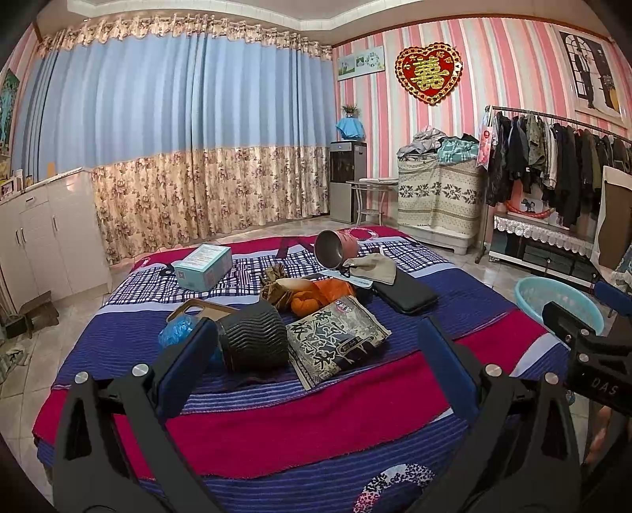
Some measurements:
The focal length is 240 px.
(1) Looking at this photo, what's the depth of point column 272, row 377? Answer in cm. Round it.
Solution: 23 centimeters.
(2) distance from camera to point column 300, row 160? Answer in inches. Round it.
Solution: 112 inches.
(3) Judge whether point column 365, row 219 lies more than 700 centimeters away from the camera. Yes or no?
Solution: No.
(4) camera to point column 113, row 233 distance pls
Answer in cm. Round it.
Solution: 167 centimeters.
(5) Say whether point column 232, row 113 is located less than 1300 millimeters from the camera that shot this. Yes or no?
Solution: No.
